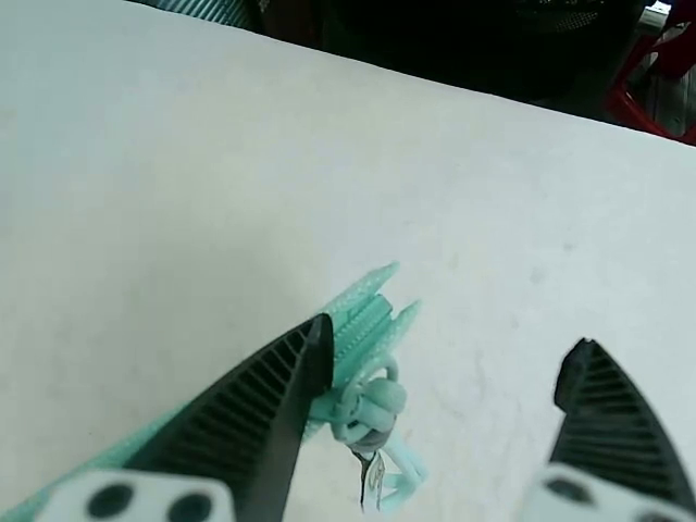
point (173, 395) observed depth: 11.9 inches
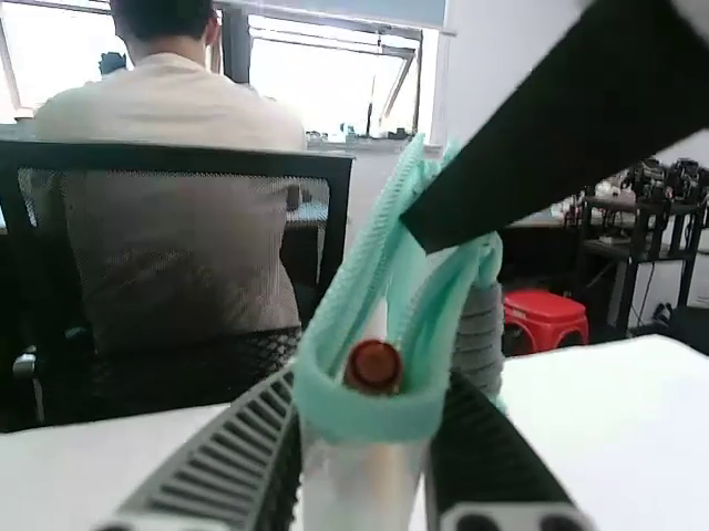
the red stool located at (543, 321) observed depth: 78.3 inches
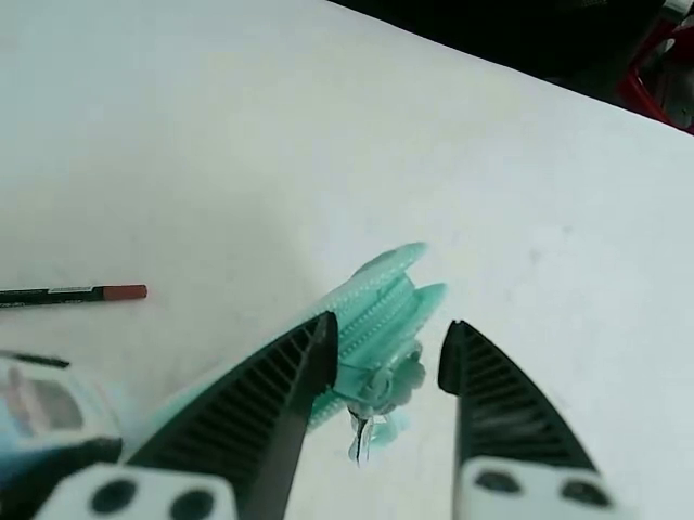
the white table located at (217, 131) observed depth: 12.6 inches
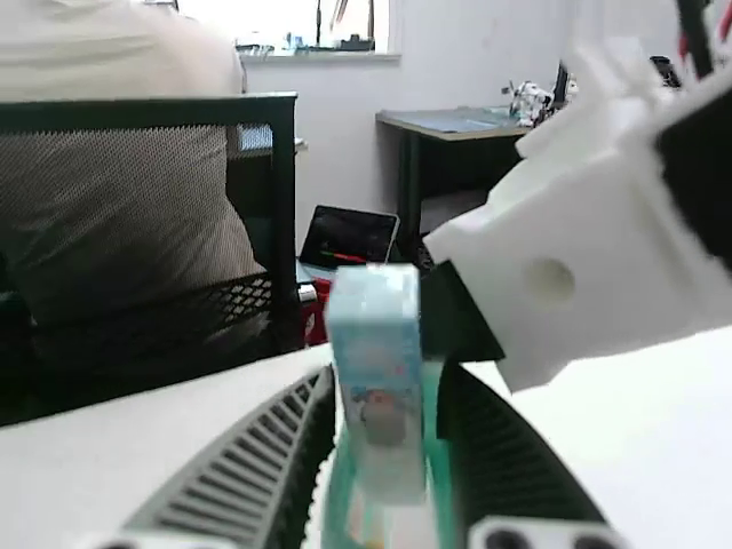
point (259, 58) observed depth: 81.6 inches
